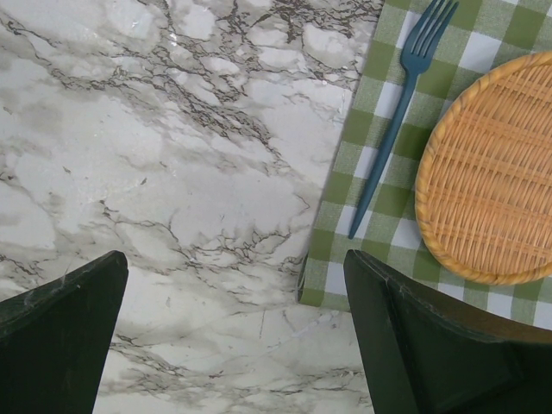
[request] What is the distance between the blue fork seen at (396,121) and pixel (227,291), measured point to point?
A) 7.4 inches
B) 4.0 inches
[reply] A) 7.4 inches
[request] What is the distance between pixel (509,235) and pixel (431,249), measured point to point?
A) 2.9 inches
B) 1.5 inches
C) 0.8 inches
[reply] A) 2.9 inches
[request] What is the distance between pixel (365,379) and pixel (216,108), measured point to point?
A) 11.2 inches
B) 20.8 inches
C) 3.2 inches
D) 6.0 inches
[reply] A) 11.2 inches
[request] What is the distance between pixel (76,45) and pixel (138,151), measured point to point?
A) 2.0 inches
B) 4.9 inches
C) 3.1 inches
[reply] C) 3.1 inches
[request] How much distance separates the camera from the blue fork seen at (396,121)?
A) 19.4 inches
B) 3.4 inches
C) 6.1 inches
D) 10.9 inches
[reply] D) 10.9 inches
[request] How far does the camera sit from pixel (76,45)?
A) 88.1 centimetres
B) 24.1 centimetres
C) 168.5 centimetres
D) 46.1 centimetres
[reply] B) 24.1 centimetres
